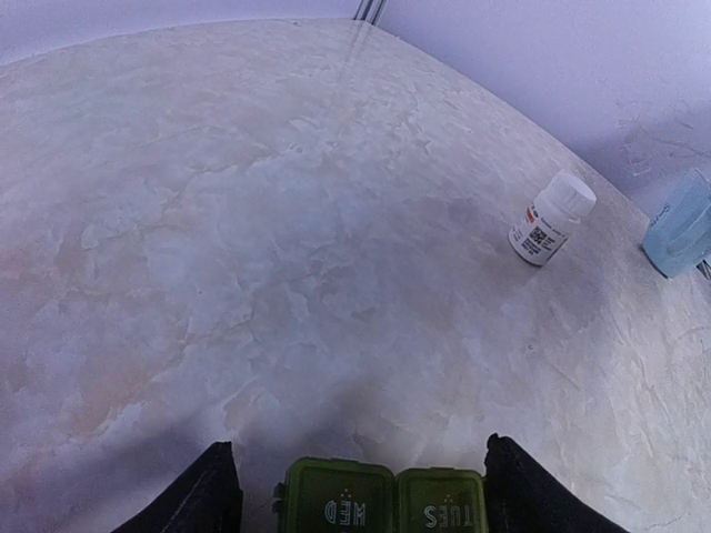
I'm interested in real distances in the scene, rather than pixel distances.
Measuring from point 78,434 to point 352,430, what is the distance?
90 mm

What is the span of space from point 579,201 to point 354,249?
0.445 ft

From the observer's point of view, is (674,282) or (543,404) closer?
(543,404)

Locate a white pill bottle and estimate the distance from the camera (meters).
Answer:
(552, 219), 0.216 meters

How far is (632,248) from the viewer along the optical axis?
0.35 m

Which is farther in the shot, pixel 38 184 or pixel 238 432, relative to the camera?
pixel 38 184

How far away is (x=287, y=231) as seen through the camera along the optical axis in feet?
0.58

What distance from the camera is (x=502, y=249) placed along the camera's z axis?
236mm

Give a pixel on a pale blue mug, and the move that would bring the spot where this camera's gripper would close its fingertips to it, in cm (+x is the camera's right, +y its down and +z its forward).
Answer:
(678, 222), offset (32.6, -9.6, 21.1)

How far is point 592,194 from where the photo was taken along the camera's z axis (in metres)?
0.21

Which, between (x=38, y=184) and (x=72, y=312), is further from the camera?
(x=38, y=184)

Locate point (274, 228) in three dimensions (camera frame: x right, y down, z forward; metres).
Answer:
(-0.037, -0.018, 0.176)

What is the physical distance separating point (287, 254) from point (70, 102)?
0.17 metres

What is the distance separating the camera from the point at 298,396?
0.13 meters

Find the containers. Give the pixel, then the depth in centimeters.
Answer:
(383, 500), 8.5 centimeters

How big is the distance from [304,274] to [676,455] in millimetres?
256

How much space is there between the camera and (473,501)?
0.277 feet

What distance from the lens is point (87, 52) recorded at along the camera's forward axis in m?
0.22

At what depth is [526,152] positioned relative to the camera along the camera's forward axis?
1.287 feet

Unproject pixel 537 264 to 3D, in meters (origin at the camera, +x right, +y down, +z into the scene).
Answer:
(0.117, -0.001, 0.237)
